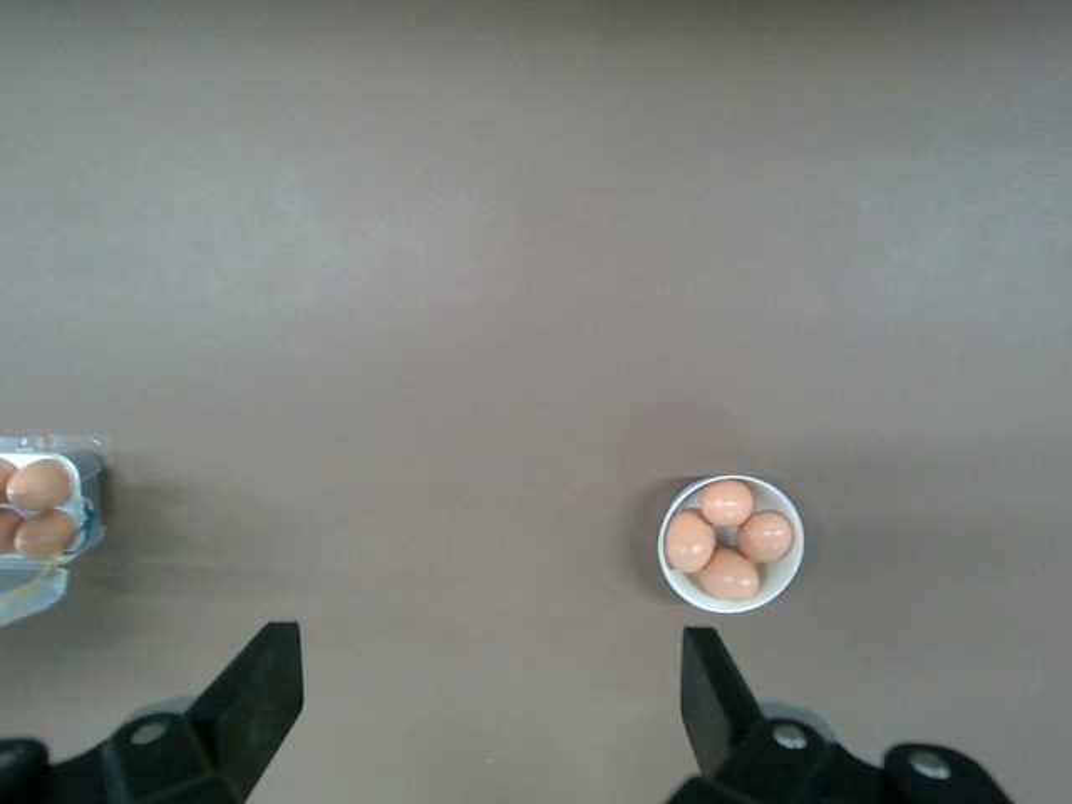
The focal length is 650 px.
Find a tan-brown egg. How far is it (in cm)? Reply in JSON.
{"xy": [39, 486], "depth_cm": 54.2}
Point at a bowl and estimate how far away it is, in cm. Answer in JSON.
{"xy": [776, 577], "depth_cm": 54.5}
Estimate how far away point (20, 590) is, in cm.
55.3
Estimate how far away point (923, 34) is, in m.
0.521
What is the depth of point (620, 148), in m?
0.539
